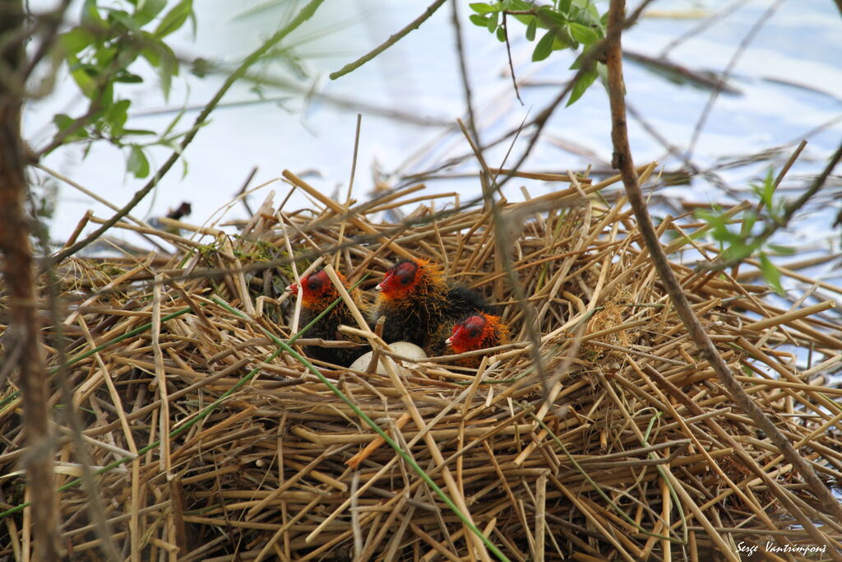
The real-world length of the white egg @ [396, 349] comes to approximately 5.2 cm.
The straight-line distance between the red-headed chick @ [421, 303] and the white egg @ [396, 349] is 5.6 cm.
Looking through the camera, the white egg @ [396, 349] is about 76.3 cm away.
